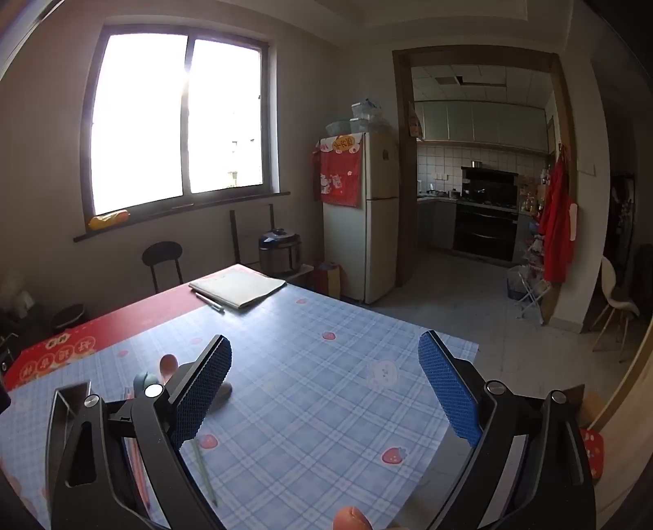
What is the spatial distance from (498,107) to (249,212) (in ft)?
11.604

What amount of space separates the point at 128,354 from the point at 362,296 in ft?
5.907

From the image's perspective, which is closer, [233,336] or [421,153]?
[233,336]

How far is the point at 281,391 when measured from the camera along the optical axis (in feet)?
1.121

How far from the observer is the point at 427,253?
331.9 cm

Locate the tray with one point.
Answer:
(72,394)

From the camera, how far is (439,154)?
10.989 feet

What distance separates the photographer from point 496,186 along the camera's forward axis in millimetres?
2781

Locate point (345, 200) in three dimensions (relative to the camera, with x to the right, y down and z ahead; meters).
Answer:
(0.181, -0.537, 1.866)

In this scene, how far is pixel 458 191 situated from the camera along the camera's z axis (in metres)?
3.321

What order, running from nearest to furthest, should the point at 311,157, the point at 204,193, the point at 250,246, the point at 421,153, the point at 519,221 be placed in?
the point at 204,193, the point at 250,246, the point at 311,157, the point at 519,221, the point at 421,153

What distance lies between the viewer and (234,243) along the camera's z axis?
64.94 inches

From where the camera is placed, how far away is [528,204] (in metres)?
2.425

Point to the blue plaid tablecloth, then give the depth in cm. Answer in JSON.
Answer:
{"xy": [327, 408], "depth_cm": 31.0}

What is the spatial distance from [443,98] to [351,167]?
8.191ft

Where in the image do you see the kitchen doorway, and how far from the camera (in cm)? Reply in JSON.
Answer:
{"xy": [482, 163], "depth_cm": 292.8}

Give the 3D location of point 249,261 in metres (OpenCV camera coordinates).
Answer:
(-0.518, -0.074, 1.777)

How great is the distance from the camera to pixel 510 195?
8.807 ft

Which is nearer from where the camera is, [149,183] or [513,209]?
[149,183]

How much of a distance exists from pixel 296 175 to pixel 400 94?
122.2cm
